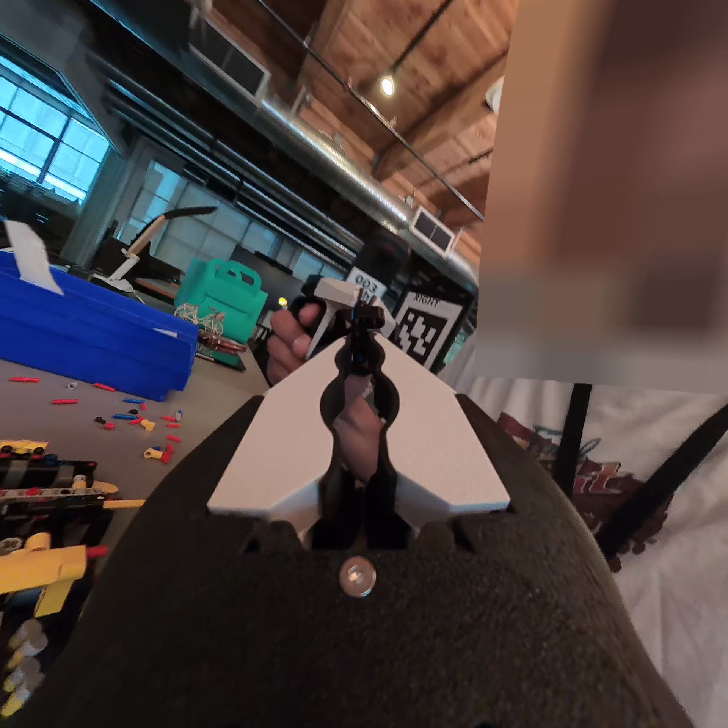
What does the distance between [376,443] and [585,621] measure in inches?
10.87

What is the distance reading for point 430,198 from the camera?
4.582 meters

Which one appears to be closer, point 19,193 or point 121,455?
point 121,455

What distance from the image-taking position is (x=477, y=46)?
7.833 feet

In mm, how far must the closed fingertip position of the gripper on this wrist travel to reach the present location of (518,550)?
111

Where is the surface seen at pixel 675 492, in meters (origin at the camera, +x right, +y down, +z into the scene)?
(0.215, 0.089, 0.211)

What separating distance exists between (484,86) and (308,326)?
3296 mm

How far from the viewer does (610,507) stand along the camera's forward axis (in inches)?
9.25

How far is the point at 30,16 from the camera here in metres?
3.504

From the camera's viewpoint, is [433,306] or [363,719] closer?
[363,719]

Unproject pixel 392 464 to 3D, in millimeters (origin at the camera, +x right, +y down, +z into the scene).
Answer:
(7, 24, 73)

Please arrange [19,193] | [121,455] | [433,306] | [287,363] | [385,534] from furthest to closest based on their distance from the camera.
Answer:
[19,193]
[433,306]
[121,455]
[385,534]
[287,363]

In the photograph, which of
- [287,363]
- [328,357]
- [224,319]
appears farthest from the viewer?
[224,319]

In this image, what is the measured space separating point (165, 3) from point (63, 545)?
910 millimetres

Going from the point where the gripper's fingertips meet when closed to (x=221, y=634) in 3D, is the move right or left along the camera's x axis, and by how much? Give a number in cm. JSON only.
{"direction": "left", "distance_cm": 2.0}

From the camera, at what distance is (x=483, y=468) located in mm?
72

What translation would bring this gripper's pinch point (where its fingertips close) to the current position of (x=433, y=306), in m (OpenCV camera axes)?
(0.195, -0.146, 0.697)

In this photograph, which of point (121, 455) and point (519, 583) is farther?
point (121, 455)

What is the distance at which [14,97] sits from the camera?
4.653 m

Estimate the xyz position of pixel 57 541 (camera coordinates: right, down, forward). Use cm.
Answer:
(-18.9, 10.9, 18.8)

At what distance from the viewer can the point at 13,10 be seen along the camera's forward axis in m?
3.441

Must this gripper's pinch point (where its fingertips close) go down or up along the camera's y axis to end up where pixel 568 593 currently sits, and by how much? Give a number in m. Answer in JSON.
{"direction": "down", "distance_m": 0.053}

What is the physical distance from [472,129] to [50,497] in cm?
402.4

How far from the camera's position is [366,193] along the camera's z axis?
3676 millimetres

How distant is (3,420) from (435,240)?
14.299ft

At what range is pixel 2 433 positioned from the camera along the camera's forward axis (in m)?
0.263
